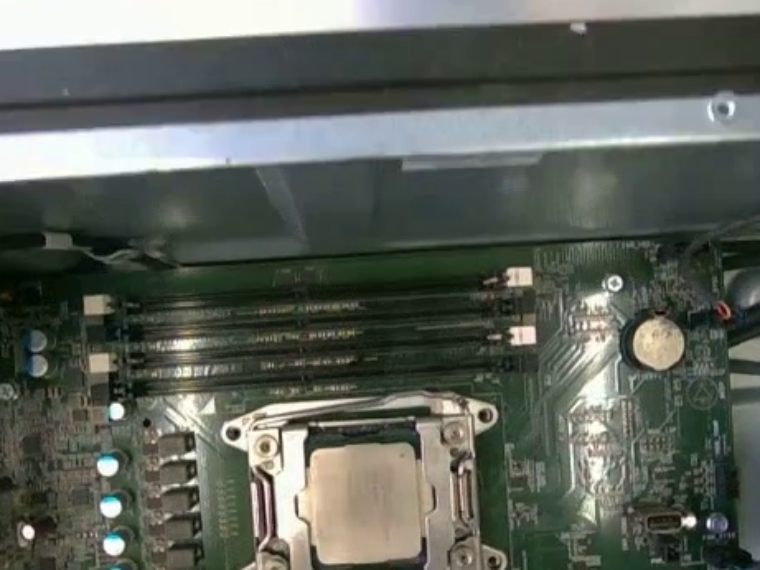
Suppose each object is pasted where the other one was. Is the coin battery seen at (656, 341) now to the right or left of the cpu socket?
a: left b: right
a

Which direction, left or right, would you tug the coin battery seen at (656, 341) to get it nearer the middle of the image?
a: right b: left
b

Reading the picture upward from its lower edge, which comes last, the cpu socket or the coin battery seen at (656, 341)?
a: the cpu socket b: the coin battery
b

